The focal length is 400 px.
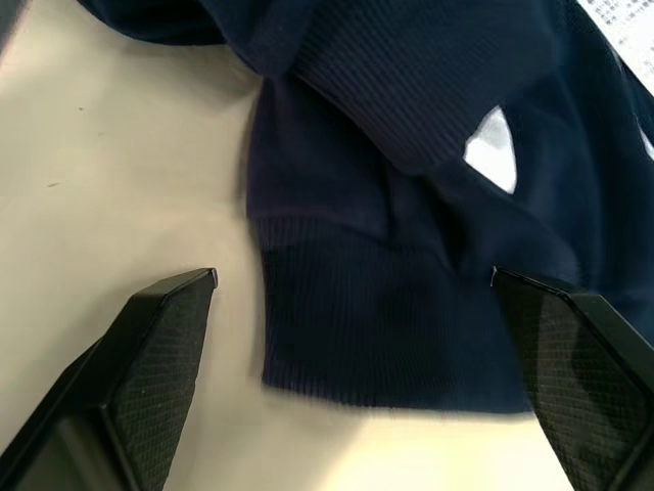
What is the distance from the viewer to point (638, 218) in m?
0.139

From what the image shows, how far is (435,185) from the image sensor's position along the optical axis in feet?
0.351

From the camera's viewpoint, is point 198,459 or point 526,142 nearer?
point 198,459

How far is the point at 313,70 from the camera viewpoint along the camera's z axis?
8.4 cm

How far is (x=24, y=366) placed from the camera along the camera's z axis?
0.083 meters

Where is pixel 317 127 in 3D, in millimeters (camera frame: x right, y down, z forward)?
(-1, -31, 106)

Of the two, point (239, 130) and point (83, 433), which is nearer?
point (83, 433)

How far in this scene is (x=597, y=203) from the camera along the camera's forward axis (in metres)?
0.139

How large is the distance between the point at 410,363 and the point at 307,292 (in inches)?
1.28

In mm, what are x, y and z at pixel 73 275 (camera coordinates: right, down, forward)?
(-57, 7, 92)

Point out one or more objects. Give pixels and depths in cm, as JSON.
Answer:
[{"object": "ribbed hem", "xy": [358, 326], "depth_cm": 10.3}]

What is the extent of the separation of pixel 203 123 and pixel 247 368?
6.7 cm

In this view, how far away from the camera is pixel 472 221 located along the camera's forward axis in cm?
10.7

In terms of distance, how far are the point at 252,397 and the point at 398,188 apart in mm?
67

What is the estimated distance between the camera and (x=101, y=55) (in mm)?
105

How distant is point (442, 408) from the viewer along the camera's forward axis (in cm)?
10.4

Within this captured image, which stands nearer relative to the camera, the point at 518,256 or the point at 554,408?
the point at 554,408

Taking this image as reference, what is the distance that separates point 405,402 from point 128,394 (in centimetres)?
6.6
